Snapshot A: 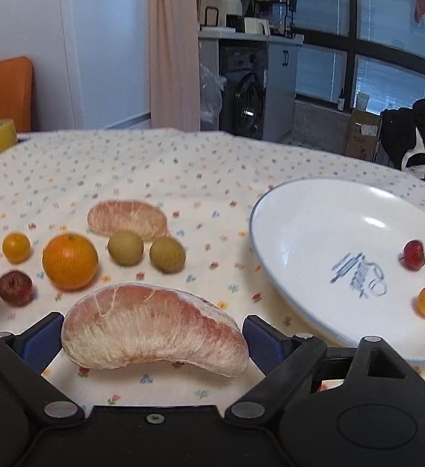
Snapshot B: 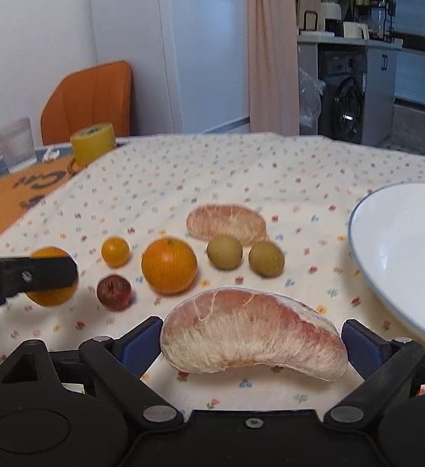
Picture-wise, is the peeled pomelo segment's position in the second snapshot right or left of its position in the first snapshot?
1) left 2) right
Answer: 2)
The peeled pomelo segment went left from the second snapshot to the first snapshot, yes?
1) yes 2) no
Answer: 1)
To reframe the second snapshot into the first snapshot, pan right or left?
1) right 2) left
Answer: 1)
